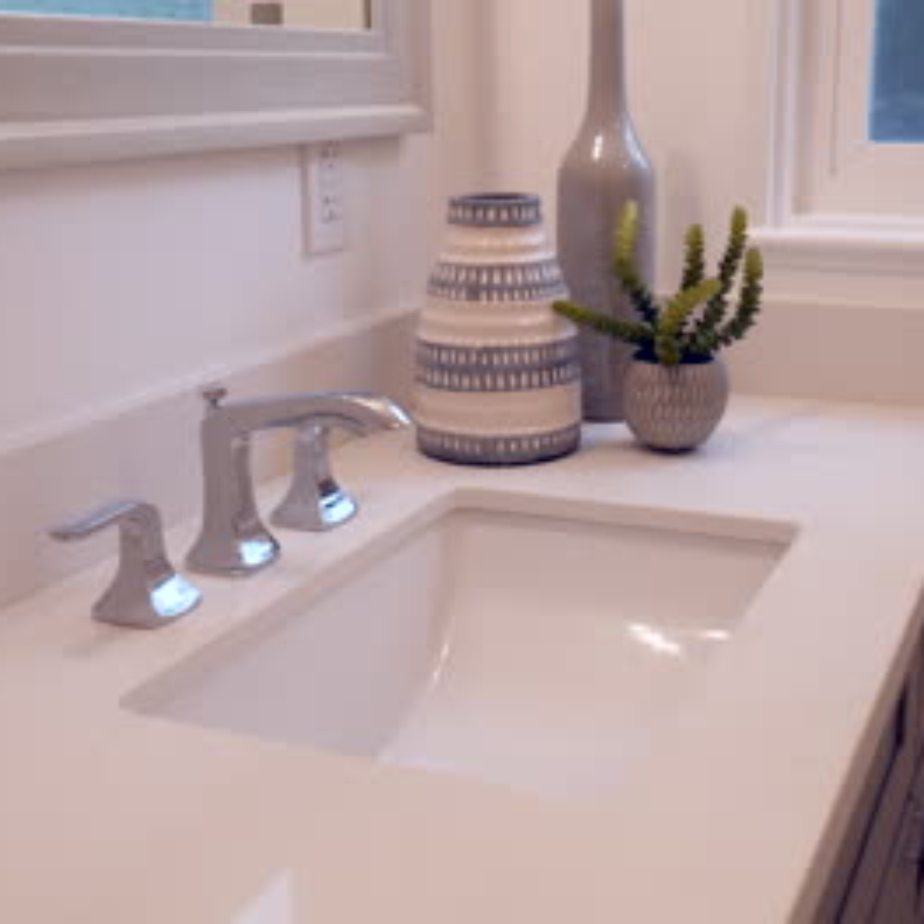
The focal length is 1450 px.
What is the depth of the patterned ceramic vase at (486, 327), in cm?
123.3
